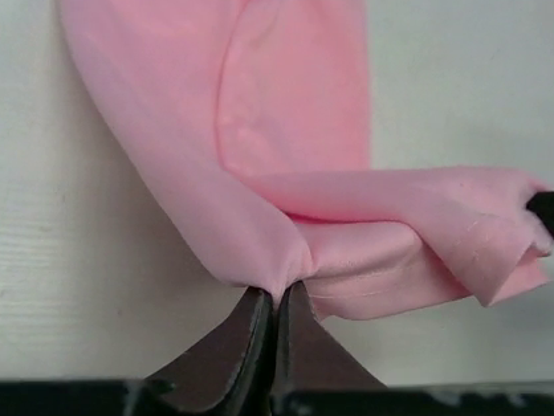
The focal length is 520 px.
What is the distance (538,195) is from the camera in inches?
10.43

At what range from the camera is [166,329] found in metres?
0.281

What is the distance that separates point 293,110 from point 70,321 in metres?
0.190

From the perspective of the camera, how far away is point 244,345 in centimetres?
9.4

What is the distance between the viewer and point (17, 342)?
0.250m

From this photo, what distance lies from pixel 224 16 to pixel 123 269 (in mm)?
177

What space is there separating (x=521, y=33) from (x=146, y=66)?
0.392m

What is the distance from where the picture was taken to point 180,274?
294 millimetres

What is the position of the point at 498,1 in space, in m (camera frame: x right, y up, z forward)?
(0.220, 0.204, 0.511)

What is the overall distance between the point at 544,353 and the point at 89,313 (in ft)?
1.138

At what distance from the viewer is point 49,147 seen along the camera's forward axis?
0.927 ft

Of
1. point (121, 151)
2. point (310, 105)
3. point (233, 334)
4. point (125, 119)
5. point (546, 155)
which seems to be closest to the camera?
point (233, 334)

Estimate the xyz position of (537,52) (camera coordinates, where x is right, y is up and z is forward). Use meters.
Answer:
(0.263, 0.157, 0.518)

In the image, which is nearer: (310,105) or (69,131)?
(69,131)

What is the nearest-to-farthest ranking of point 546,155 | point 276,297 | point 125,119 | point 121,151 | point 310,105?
point 276,297 → point 125,119 → point 121,151 → point 310,105 → point 546,155

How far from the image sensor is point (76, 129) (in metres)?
0.291

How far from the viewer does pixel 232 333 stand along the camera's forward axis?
0.101 meters

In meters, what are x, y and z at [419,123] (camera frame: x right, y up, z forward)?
(0.114, 0.067, 0.413)

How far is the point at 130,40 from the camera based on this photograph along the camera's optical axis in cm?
30.8

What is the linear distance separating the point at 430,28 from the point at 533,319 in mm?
261

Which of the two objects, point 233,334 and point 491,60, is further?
point 491,60

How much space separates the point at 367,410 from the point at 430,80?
0.436 meters

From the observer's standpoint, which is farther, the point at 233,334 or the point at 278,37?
the point at 278,37
